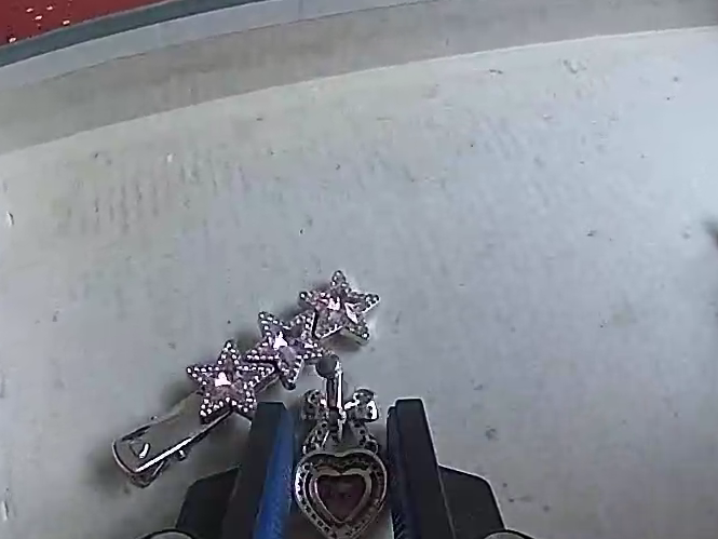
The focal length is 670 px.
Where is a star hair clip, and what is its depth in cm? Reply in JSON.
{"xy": [229, 381], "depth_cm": 12.9}
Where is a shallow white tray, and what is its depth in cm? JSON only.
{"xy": [529, 148], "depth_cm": 17.0}
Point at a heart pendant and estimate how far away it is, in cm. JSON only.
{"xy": [337, 484], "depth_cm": 12.5}
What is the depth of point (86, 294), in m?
0.15
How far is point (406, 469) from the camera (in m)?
0.10
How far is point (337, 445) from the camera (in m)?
0.13
